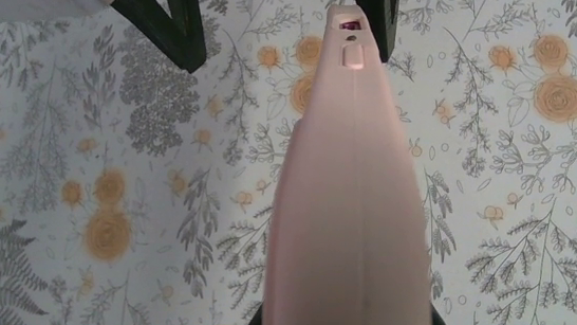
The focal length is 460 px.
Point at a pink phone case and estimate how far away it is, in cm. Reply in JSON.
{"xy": [347, 322], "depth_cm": 6.0}
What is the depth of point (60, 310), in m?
0.392
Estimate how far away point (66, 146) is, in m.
0.431
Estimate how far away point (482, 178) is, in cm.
36.1
